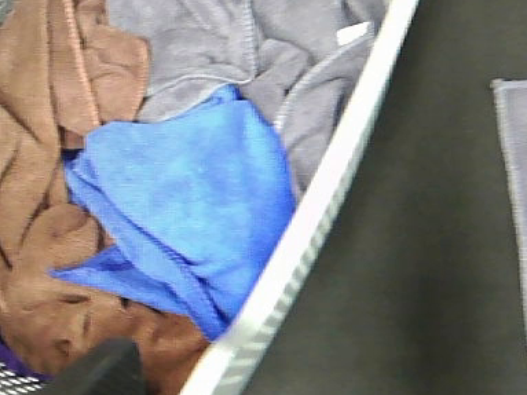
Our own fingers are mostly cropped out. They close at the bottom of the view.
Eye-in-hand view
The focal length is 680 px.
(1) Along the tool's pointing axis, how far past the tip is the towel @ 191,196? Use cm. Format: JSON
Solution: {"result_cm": 28}
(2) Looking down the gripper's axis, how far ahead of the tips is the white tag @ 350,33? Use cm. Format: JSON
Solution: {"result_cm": 34}
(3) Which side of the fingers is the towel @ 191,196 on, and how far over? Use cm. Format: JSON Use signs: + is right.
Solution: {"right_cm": -9}
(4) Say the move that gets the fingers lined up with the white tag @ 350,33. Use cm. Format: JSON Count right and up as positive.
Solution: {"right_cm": 1, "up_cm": 2}
